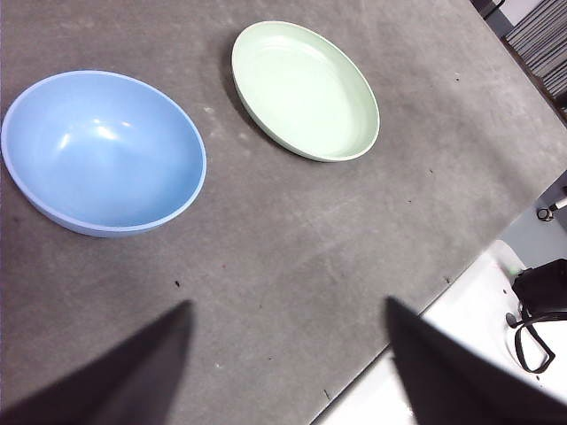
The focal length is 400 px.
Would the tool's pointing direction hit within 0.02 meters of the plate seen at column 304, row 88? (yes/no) no
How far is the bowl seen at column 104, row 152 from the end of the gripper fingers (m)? 0.271 meters
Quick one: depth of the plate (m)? 0.501 meters
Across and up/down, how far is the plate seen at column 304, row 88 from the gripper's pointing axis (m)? 0.017 meters right; 0.040 meters up
